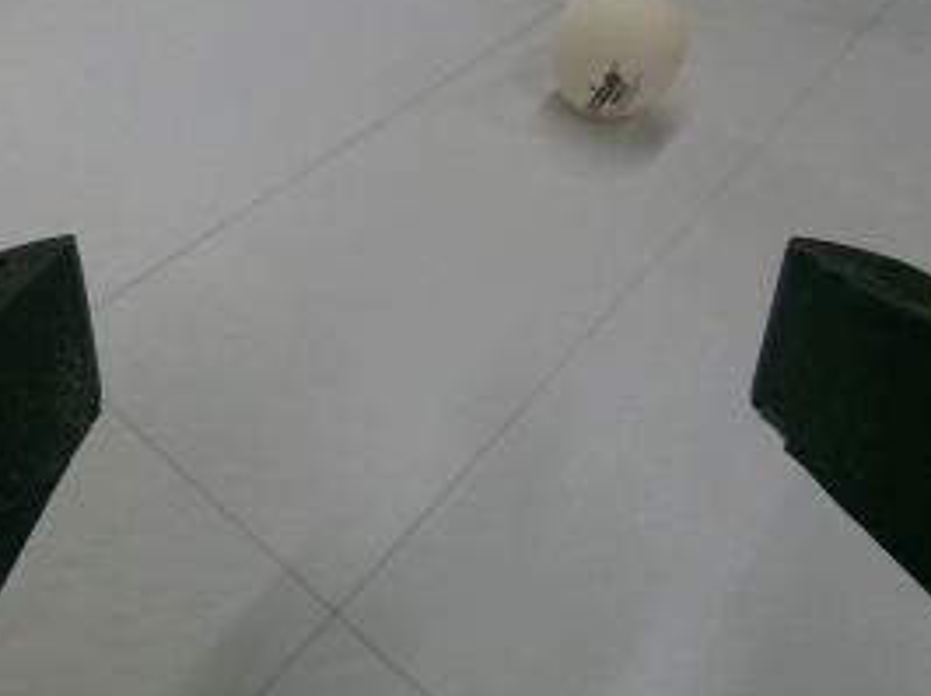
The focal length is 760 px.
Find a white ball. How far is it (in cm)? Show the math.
Pixel: (621, 29)
Endpoints: (554, 47), (684, 47)
Size in the image = 684 - 554 = 130 px
Actual size ≈ 3.6 cm
Depth = focal length · actual size / size in the image = 760 · 3.6 / 130 = 21.0 cm
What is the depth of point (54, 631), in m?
0.130
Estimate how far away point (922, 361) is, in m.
0.071
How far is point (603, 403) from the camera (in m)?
0.167
